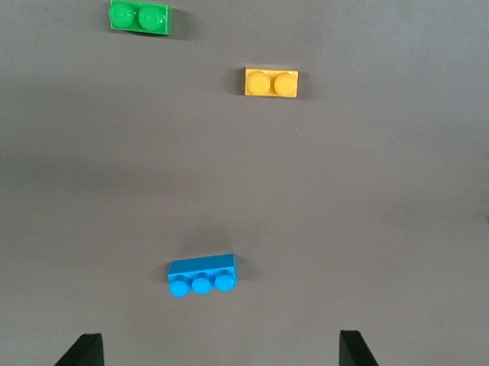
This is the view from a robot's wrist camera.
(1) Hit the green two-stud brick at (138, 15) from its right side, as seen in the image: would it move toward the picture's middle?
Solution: no
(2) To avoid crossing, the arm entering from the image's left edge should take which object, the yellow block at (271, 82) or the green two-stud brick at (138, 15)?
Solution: the green two-stud brick
